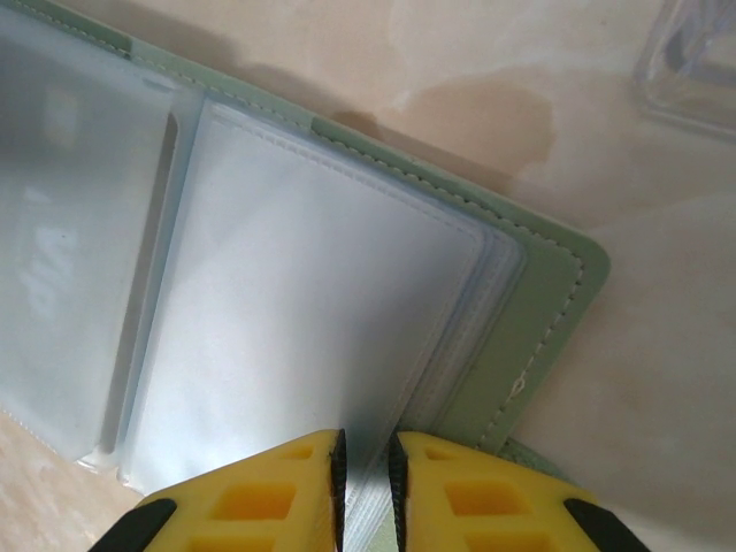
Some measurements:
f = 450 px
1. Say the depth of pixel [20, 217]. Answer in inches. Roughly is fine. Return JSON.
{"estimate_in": 4}
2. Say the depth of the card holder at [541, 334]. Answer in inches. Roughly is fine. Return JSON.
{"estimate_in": 3}
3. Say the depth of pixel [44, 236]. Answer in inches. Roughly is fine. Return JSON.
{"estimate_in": 4}
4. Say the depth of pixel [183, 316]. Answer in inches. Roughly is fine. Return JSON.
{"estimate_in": 4}
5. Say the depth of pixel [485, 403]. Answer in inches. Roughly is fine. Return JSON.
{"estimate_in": 3}
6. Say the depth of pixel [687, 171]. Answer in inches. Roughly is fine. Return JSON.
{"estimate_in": 3}
